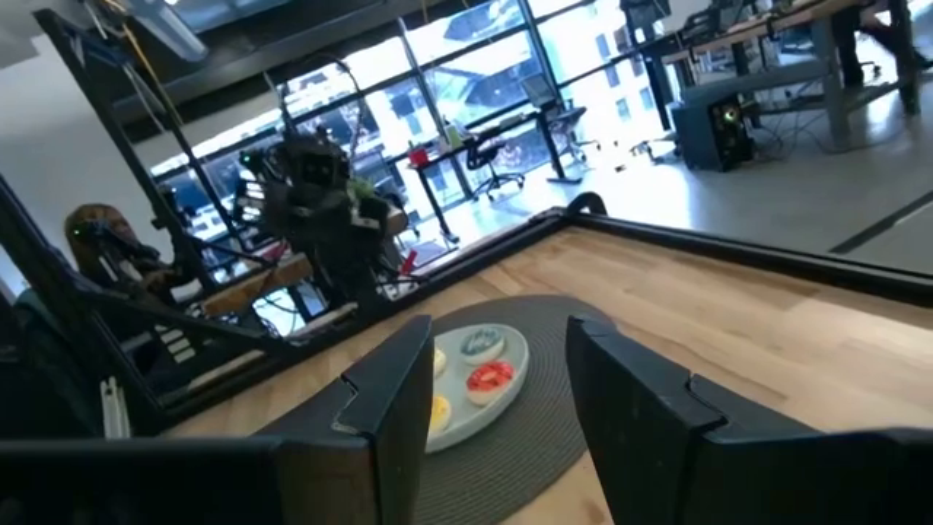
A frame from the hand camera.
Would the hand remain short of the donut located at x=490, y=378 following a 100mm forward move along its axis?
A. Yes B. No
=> A
